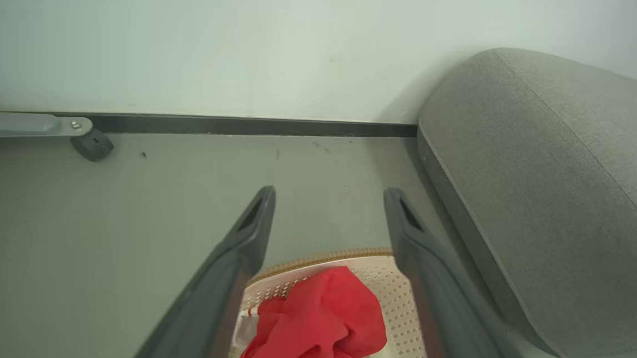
> Roughly how much farther back than pixel (49, 276) is pixel (413, 142)?
395 millimetres
> What distance is pixel (135, 4) from the camera at?
387 millimetres
> Now determine: pixel (598, 57) or pixel (453, 167), which is farther from the camera?
Pixel (598, 57)
